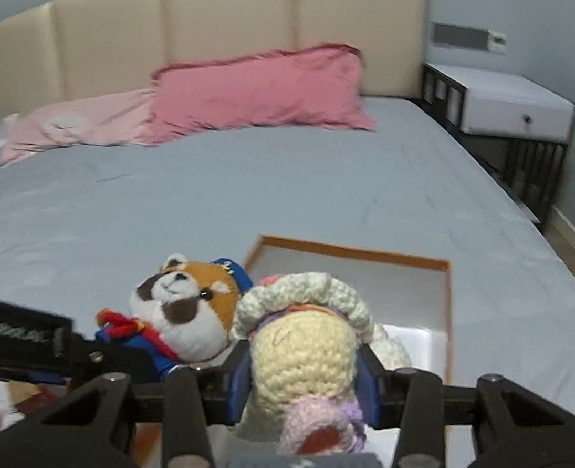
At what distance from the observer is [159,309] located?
0.194 m

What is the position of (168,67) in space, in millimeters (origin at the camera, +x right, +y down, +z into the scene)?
(-362, -505, 1073)

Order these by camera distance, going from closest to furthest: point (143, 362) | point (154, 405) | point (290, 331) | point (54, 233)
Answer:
point (154, 405) < point (290, 331) < point (143, 362) < point (54, 233)

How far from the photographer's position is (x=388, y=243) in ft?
1.869

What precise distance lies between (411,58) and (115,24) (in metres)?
0.917

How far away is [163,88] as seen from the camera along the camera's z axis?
3.364 ft

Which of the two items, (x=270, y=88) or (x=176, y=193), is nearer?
(x=176, y=193)

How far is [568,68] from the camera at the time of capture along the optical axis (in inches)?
39.14

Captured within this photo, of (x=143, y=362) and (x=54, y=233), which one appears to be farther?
(x=54, y=233)

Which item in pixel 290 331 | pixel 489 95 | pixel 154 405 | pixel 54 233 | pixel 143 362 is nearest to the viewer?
pixel 154 405

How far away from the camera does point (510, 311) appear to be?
44.3 centimetres

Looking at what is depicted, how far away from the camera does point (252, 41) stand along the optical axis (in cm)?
107.1

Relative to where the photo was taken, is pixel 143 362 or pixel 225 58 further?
pixel 225 58

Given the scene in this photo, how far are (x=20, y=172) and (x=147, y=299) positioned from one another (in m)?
1.007

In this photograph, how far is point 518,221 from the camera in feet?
2.019

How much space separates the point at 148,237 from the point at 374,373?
0.572 meters

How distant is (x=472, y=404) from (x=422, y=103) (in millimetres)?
1218

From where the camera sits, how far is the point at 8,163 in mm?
970

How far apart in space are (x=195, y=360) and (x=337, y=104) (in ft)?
3.038

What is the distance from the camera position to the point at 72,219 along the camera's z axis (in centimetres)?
68.3

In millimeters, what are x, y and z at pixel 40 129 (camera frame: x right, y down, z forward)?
(-757, -332, 996)

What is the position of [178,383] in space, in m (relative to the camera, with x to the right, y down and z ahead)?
(-0.027, 0.035, 0.087)

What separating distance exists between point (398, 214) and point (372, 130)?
1.337ft
